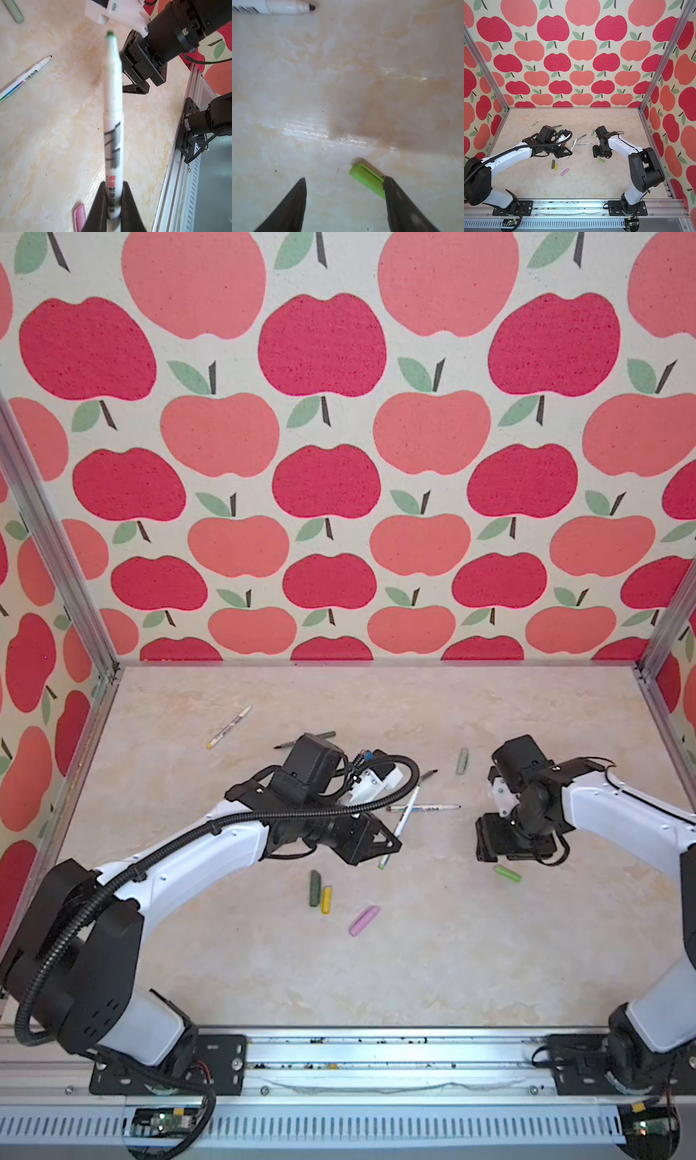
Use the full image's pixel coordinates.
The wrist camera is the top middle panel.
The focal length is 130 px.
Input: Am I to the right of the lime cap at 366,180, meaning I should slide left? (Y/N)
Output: N
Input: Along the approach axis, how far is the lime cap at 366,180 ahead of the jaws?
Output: approx. 0.7 inches
